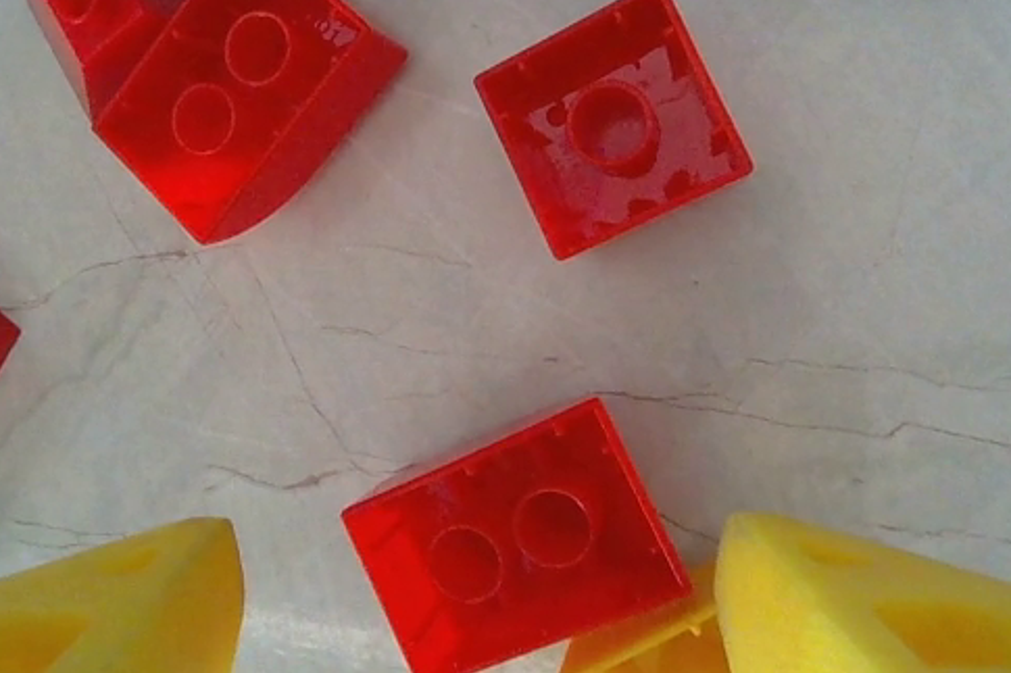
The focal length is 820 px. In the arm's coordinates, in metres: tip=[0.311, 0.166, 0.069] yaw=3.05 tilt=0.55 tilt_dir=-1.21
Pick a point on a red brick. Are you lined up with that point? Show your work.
Red brick: pixel (515, 584)
Spot straight below the gripper: (535, 482)
Offset right in the picture ≈ -0.004 m
Offset up in the picture ≈ -0.015 m
Picture right, in the arm's axes = (cos(yaw), sin(yaw)) = (cos(3.05), sin(3.05)) = (-0.996, 0.091)
Picture up, in the arm's axes = (-sin(yaw), cos(yaw)) = (-0.091, -0.996)
Move = offset right * picture right + offset up * picture up = -0.004 * (-0.996, 0.091) + (-0.015) * (-0.091, -0.996) = (0.005, 0.015) m
Goal = tip + move = (0.311, 0.166) + (0.005, 0.015) = (0.316, 0.181) m
Distance to move = sqrt(0.005^2 + 0.015^2) = 0.016 m
Lined up (within 0.02 m)? 0.016 < 0.02, so yes
